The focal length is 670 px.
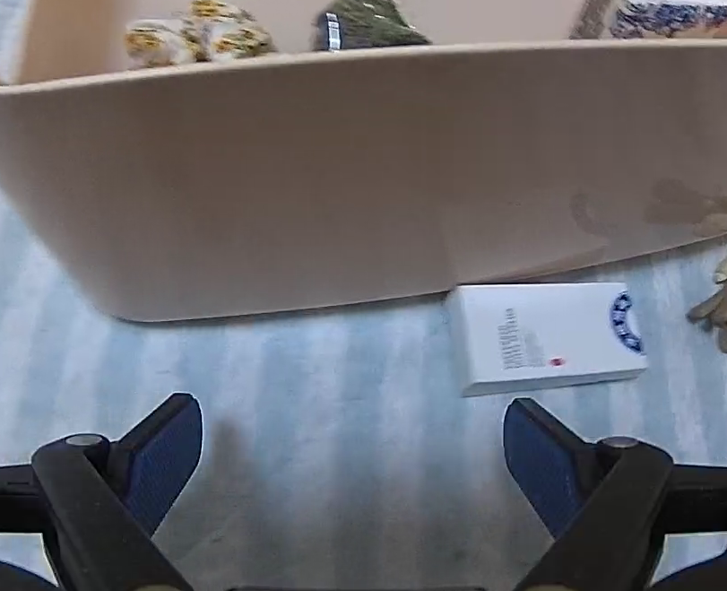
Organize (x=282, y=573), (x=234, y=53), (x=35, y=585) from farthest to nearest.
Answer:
(x=234, y=53) → (x=282, y=573) → (x=35, y=585)

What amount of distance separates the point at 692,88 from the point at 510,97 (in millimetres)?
43

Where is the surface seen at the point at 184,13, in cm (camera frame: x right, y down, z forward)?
(-7.1, -11.1, 24.1)

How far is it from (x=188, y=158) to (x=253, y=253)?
0.043m

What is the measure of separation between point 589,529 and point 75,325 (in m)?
0.169

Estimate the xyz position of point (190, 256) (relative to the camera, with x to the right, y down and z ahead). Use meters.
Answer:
(-0.041, -0.009, 0.156)

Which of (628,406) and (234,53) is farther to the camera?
(234,53)

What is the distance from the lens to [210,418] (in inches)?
7.49

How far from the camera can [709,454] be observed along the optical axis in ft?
0.655

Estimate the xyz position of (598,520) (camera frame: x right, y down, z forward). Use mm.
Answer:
(29, 29, 78)

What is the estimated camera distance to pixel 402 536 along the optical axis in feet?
0.596

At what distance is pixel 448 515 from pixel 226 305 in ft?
0.287

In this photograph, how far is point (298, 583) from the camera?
17.2 cm

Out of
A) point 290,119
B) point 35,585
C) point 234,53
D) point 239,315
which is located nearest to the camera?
point 35,585

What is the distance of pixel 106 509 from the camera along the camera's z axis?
7.8 cm

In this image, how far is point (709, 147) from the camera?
5.88 inches

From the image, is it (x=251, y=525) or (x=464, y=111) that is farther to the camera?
(x=251, y=525)

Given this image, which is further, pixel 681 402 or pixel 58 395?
pixel 681 402

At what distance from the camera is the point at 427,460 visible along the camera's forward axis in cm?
19.2

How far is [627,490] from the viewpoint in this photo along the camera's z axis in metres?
0.085

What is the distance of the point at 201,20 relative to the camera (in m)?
0.243

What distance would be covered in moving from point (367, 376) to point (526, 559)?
0.073 meters
